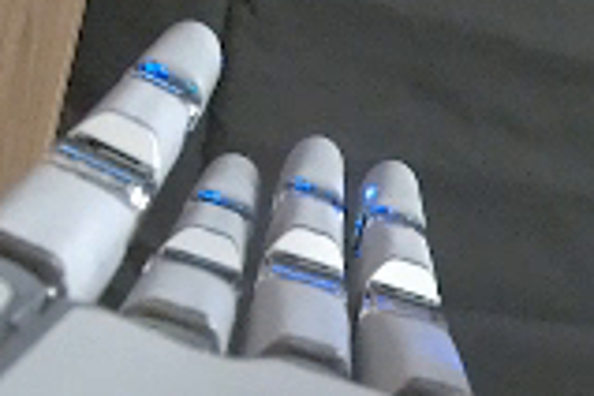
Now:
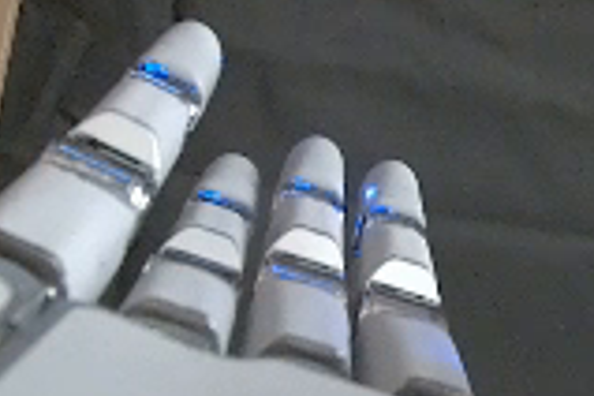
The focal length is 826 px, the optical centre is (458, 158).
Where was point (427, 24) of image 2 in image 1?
[459, 119]
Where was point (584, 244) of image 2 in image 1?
out of view
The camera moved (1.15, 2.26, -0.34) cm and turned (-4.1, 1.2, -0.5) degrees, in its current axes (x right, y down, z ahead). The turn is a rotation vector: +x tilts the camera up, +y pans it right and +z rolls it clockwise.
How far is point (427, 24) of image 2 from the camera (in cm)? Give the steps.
Same point in image 1: (459, 119)
Lens distortion: small, but non-square pixels can throw off triangulation
Depth ≈ 65.0 cm
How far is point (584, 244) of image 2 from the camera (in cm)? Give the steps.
Same point in image 1: out of view, so can't triangulate
Depth ≈ 72.8 cm
